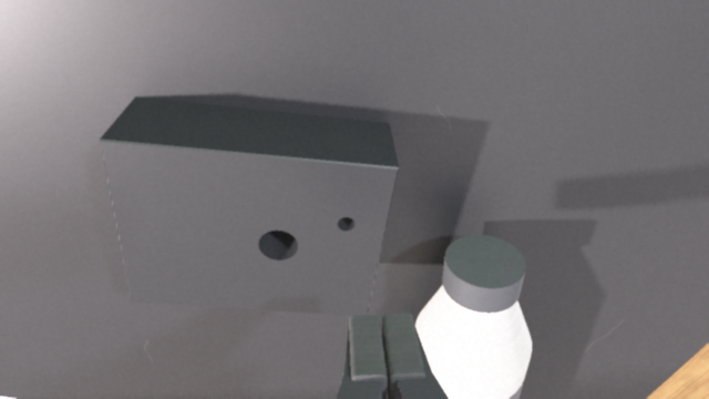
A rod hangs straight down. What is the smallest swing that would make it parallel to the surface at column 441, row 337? 30 degrees.
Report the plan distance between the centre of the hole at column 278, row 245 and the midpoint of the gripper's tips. 0.032 metres.
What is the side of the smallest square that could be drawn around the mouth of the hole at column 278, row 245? 0.014 metres.
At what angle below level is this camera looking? 55 degrees.
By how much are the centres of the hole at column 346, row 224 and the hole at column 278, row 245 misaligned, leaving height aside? 0.025 metres.
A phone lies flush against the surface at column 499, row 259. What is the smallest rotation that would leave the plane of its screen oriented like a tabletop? 90 degrees.
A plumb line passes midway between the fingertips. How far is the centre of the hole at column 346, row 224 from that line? 0.013 metres.
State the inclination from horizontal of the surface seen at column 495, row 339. 24 degrees.
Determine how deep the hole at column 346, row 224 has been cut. 0.005 metres.
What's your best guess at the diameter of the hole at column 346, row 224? 0.006 metres.
